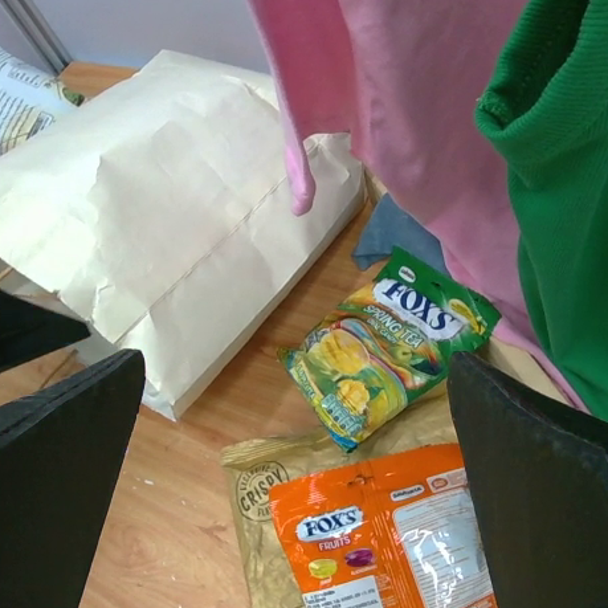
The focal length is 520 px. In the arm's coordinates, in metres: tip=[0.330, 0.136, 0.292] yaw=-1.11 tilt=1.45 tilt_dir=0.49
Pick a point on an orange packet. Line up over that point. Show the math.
Orange packet: at (379, 537)
Going straight down, the gripper lands at: (374, 512)
Offset right in the image ~ 0.002 m
Offset up in the image ~ -0.014 m
Image right, in the arm's axes = (cos(yaw), sin(yaw)) = (cos(-1.11), sin(-1.11)) = (0.445, -0.896)
Image up, in the arm's axes = (-sin(yaw), cos(yaw)) = (0.896, 0.445)
Move = offset right * image right + offset up * image up = 0.002 * (0.445, -0.896) + (-0.014) * (0.896, 0.445) = (-0.012, -0.008) m
New position = tip + move = (0.330, 0.136) + (-0.012, -0.008) = (0.318, 0.128) m
Distance to move = sqrt((-0.012)**2 + (-0.008)**2) = 0.014 m
Lined up before moving (within 0.02 m)? 0.014 < 0.02, so yes
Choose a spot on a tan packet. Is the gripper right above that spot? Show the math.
Tan packet: at (258, 464)
Going straight down, the gripper lands at: (374, 512)
Offset right in the image ~ -0.090 m
Offset up in the image ~ 0.044 m
Image right, in the arm's axes = (cos(yaw), sin(yaw)) = (cos(-1.11), sin(-1.11)) = (0.445, -0.896)
Image up, in the arm's axes = (-sin(yaw), cos(yaw)) = (0.896, 0.445)
Move = offset right * image right + offset up * image up = -0.090 * (0.445, -0.896) + 0.044 * (0.896, 0.445) = (-0.001, 0.100) m
New position = tip + move = (0.330, 0.136) + (-0.001, 0.100) = (0.329, 0.236) m
Distance to move = sqrt((-0.001)**2 + 0.100**2) = 0.100 m
Lined up (within 0.02 m)? 0.100 >= 0.02, so no
